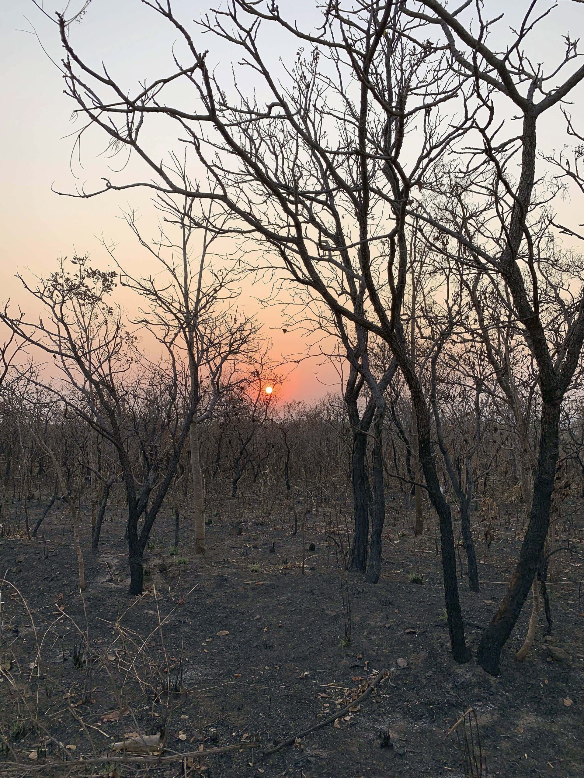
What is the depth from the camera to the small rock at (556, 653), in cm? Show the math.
Edges: (544, 648), (571, 659)
True size across the line of sight ≈ 25.2 cm
Size in the image = √((571 - 544)² + (659 - 648)²) = 29 px
Focal length ≈ 510 px
Distance from the camera = focal length · true size / size in the image = 510 · 25.2 / 29 = 443.2 cm
